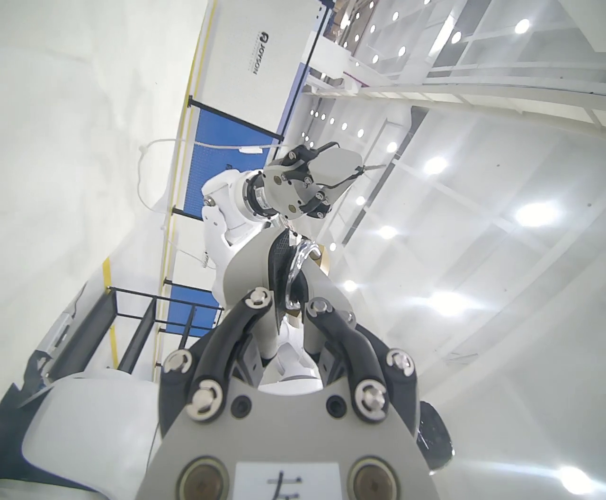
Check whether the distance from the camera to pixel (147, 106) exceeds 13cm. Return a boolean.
True

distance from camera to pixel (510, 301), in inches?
Around 182.8in.

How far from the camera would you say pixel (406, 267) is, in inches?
Around 268.0in.

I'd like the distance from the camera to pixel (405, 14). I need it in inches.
Around 275.6in.

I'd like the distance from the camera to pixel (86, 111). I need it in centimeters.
Around 20.7cm.

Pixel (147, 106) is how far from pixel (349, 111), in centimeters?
Around 1102.0cm.

